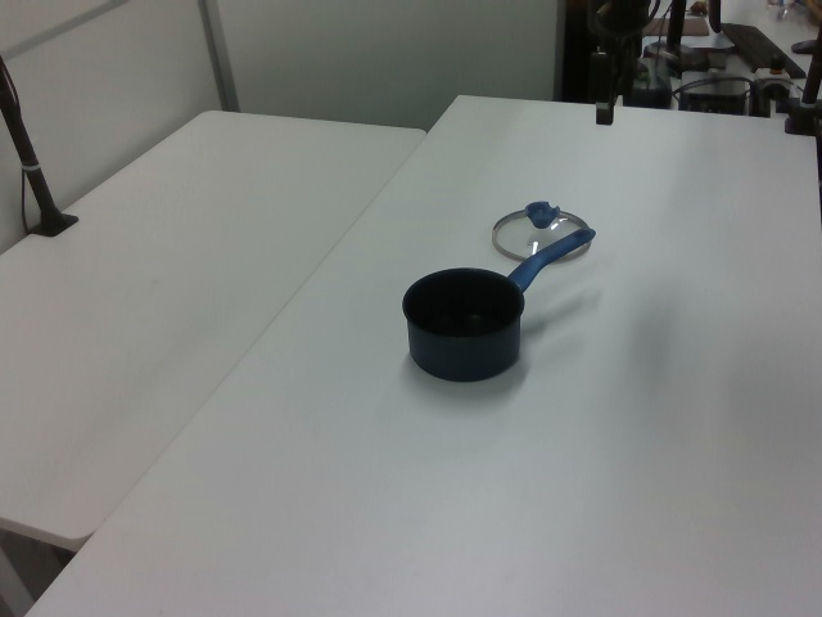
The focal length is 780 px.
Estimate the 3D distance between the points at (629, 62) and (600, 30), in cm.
10.2
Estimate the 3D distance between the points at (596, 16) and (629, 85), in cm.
14.7
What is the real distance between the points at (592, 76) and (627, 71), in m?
0.122
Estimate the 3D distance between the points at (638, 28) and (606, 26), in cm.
4.1
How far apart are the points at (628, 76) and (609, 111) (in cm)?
9.3
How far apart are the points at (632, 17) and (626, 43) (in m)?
0.056
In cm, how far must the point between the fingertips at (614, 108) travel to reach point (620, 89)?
4.5
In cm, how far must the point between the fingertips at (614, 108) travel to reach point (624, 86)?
4.6
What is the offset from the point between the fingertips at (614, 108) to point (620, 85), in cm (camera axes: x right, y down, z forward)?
1.5, -3.8, 2.2
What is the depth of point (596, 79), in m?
0.987
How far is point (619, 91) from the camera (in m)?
1.106
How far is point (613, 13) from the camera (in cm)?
96.2
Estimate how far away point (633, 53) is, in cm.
104.0
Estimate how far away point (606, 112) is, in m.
1.025
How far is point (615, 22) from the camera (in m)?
0.968
